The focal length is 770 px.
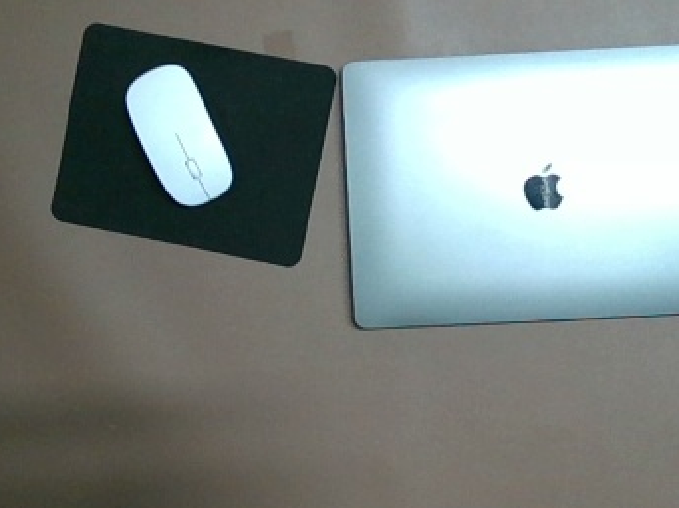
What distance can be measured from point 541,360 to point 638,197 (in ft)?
0.491

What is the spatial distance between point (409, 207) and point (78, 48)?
11.63 inches

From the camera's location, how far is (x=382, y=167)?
0.610m

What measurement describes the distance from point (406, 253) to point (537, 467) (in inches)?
8.02

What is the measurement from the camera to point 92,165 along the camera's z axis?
2.037 feet

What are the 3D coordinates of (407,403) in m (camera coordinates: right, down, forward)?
(0.055, 0.121, 0.621)

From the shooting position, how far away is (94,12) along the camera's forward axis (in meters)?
0.617

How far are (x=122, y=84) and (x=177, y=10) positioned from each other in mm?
74

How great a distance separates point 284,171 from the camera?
24.28 inches

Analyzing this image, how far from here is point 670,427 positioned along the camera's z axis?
615 mm

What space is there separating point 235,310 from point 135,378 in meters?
0.099

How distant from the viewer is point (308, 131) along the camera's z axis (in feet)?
2.017

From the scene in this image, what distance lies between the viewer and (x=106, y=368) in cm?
62.8

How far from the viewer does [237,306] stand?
2.043 feet

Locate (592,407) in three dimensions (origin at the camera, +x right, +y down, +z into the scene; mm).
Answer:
(203, 124, 617)

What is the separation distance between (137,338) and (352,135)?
0.783 ft

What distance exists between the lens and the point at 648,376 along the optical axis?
2.016ft

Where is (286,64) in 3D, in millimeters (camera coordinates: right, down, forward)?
(-42, -151, 613)
